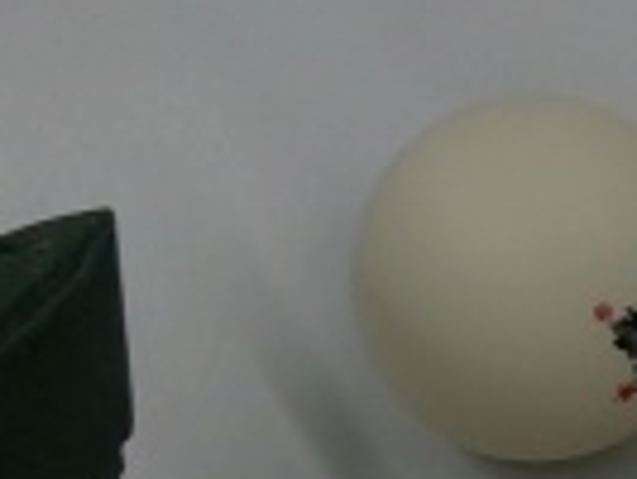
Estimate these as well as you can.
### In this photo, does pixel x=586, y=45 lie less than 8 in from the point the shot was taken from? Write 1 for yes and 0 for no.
1

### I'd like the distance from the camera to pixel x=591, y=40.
15.0 cm, roughly.

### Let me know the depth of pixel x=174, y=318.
Approximately 13.3 cm.

